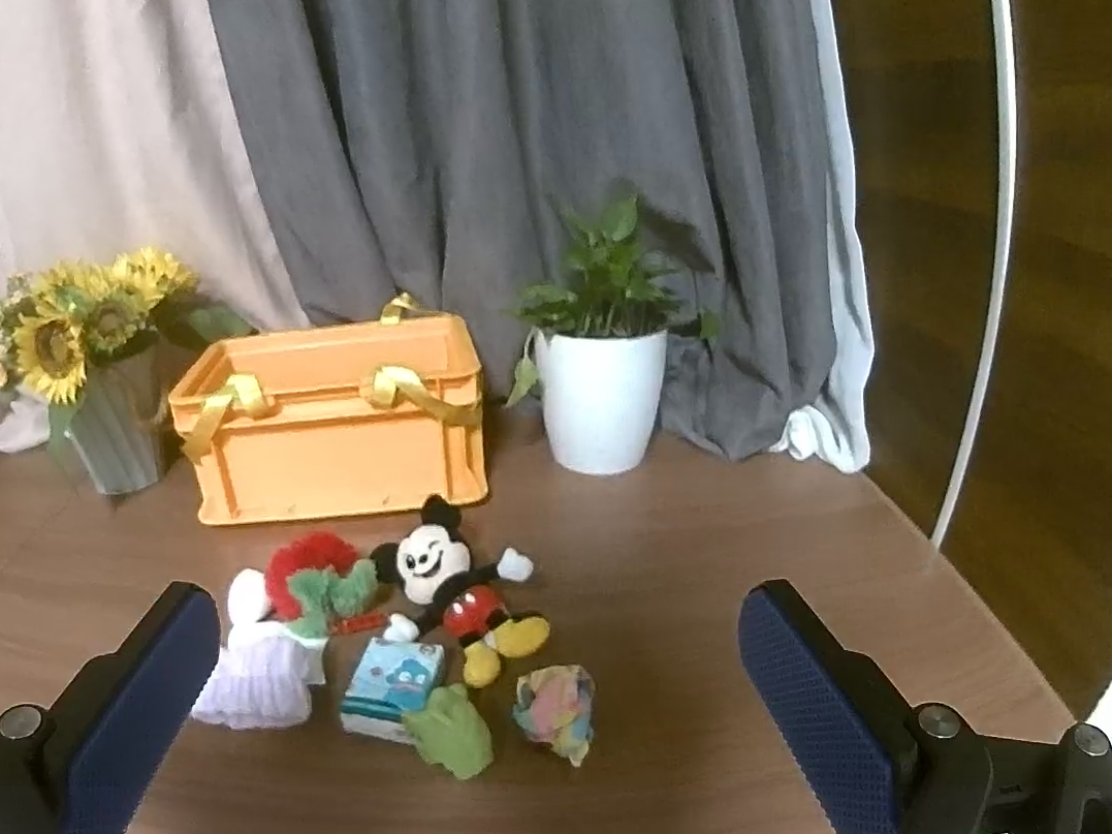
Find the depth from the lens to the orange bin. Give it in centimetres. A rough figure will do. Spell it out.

fifty-six centimetres

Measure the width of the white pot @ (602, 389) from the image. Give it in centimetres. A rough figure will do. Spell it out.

twelve centimetres

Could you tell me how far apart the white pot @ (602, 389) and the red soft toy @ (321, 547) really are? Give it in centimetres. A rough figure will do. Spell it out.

thirty centimetres

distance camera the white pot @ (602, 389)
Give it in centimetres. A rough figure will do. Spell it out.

sixty centimetres

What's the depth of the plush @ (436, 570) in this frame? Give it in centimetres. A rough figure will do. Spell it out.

forty-six centimetres

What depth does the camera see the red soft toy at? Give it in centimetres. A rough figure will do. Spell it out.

forty-five centimetres

